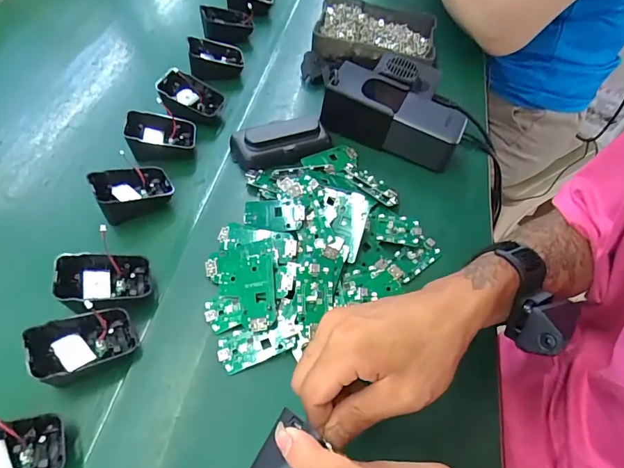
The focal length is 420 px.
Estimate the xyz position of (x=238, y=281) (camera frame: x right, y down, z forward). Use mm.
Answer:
(-63, 41, 360)

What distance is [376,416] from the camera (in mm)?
243

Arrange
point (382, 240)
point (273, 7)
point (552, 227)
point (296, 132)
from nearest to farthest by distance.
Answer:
point (552, 227)
point (382, 240)
point (296, 132)
point (273, 7)

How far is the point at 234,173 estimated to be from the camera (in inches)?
18.01

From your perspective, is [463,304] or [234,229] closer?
[463,304]

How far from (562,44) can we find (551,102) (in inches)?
3.64

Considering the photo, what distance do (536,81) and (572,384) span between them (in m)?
0.501

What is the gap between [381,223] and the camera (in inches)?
16.54

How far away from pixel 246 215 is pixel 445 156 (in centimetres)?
23.3

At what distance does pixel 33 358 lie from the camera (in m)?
0.298

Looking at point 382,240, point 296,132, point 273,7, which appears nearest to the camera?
point 382,240

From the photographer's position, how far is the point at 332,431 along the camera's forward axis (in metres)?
0.248

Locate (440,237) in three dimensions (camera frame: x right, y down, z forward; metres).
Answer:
(0.132, 0.004, 0.427)

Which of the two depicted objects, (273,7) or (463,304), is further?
(273,7)

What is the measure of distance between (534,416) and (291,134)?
1.223 ft

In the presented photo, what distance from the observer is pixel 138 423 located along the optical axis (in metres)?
0.302

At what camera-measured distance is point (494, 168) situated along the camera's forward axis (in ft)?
1.768

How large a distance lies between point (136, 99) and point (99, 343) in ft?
1.114

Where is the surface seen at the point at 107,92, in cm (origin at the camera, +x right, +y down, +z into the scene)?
(-25.1, -17.4, 53.8)

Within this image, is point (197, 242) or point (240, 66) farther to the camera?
point (240, 66)

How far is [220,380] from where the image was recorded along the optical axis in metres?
0.324

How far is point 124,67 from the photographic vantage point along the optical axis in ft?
1.841

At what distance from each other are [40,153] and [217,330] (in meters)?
0.288
